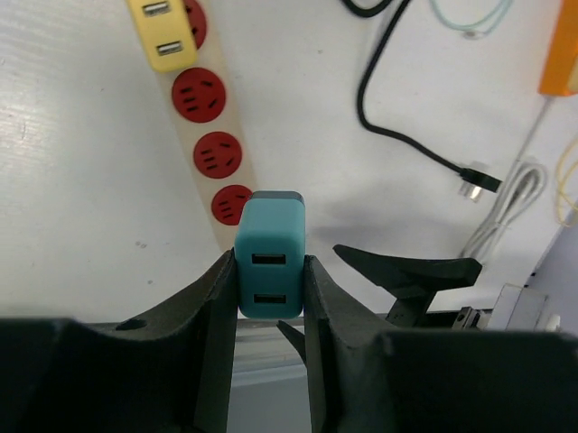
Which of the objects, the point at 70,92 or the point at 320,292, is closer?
the point at 320,292

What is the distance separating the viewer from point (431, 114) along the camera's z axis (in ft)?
1.25

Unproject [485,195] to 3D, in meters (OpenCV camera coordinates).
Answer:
(0.278, -0.033, 0.493)

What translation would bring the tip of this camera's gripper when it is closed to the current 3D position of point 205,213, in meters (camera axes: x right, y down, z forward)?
(-0.068, -0.023, 0.167)

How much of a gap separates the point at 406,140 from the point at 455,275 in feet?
0.58

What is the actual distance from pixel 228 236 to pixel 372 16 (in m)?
0.23

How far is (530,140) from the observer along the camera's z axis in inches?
18.96

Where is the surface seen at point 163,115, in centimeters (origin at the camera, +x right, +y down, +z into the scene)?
(-9.3, -7.8, 26.5)

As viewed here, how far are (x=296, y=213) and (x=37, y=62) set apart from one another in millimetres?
203

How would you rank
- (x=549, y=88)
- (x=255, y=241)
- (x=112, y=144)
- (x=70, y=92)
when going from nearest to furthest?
(x=255, y=241) → (x=70, y=92) → (x=112, y=144) → (x=549, y=88)

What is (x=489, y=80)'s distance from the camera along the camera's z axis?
39.8 cm

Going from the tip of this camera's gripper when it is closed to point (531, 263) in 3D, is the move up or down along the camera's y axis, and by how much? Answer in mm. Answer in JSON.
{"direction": "down", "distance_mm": 67}

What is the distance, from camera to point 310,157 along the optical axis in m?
0.34

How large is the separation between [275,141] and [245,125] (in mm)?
32

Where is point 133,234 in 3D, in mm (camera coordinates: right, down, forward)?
(-130, 14, 296)

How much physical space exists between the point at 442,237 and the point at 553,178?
0.23 m

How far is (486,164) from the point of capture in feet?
1.52

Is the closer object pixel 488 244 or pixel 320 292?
pixel 320 292

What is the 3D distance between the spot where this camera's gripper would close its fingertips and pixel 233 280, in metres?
0.03

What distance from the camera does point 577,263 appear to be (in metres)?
0.68

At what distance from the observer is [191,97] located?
0.789ft

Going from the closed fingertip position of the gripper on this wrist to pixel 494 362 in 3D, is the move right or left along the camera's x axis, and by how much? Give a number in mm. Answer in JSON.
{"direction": "right", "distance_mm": 26}

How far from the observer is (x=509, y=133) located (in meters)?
0.46

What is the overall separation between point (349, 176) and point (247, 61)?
15.6 centimetres

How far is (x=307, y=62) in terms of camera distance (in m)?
0.29

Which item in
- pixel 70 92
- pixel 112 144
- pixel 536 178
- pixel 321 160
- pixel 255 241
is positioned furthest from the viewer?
pixel 536 178

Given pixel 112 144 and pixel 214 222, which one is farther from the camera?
pixel 214 222
